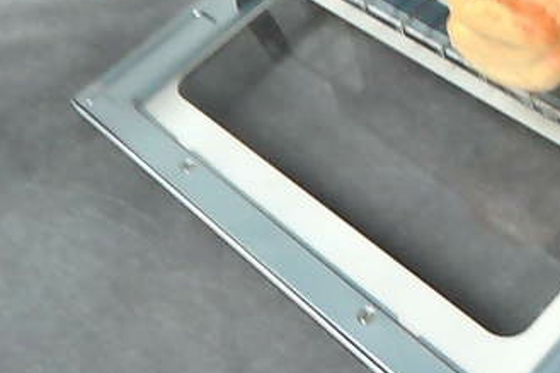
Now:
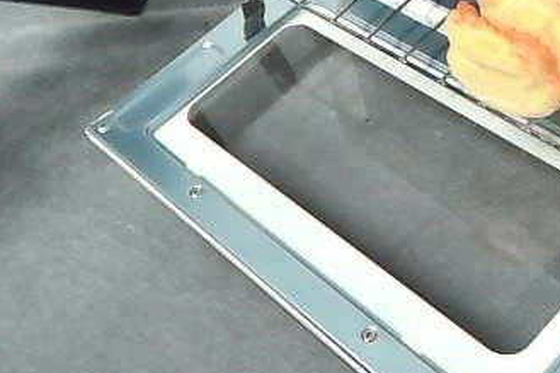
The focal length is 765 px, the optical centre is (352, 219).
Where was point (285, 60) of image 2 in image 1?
[278, 30]
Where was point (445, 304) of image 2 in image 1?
[443, 283]
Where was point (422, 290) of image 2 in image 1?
[420, 269]
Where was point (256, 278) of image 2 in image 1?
[249, 257]
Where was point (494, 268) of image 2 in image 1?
[493, 247]
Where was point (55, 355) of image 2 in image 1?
[44, 334]
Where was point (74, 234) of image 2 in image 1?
[62, 209]
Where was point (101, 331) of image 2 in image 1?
[91, 310]
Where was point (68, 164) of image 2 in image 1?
[56, 137]
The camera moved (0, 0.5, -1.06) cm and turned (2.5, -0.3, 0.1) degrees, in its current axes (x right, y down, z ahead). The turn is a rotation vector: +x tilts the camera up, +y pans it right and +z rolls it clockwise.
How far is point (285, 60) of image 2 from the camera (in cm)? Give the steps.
In image 1: (278, 30)
Lens distortion: small
Corrected for the turn = (278, 30) rotated by (-2.5, 0.3, -0.1) degrees = (282, 65)
Shift in y = 65 - 60 = 5 px, too small to triangulate
Estimated depth ≈ 48.9 cm
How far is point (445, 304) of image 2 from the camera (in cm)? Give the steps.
In image 1: (443, 283)
Lens distortion: small
Corrected for the turn = (443, 283) rotated by (-2.5, 0.3, -0.1) degrees = (448, 317)
Shift in y = 317 - 304 = 13 px
Pixels from centre = 317 - 219 = 98 px
Depth = (focal length * move down - pixels from centre * move ahead) / shift = (765 * 0.5 - 98 * (-1.06)) / 13 = (382.5 - (-103.88)) / 13 = 486.38 / 13 = 37.4 cm
